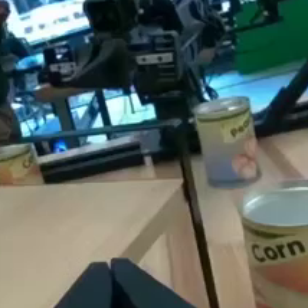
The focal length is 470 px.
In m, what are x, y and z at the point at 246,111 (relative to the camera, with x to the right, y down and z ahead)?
(0.105, -0.048, 0.589)

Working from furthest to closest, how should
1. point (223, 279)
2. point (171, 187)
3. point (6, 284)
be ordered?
point (223, 279)
point (171, 187)
point (6, 284)

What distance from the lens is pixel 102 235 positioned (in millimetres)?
220

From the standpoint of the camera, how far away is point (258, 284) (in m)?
0.329

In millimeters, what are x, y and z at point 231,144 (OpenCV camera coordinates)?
(88, -10, 587)

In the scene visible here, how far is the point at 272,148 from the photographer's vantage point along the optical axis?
71.1cm

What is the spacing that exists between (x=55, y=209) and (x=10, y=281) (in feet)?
0.240

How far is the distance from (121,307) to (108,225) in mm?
146

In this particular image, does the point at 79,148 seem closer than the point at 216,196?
No

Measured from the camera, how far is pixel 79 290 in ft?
0.276

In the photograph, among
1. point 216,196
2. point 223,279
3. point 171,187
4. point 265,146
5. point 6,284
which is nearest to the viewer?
point 6,284

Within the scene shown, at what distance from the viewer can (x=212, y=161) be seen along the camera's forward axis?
605 mm

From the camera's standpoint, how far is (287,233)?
0.980ft

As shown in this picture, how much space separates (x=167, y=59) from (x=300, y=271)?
1.066 feet

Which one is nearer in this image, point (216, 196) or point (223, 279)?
point (223, 279)

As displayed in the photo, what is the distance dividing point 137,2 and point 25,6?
14.013 ft

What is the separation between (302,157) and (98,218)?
467mm

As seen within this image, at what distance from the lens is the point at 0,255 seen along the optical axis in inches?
8.69

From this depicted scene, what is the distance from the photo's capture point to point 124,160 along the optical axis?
2.515 ft

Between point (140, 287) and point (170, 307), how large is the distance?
0.010 metres

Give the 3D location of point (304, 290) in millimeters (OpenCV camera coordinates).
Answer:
(93, 86, 309)

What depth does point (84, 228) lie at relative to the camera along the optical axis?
231 millimetres
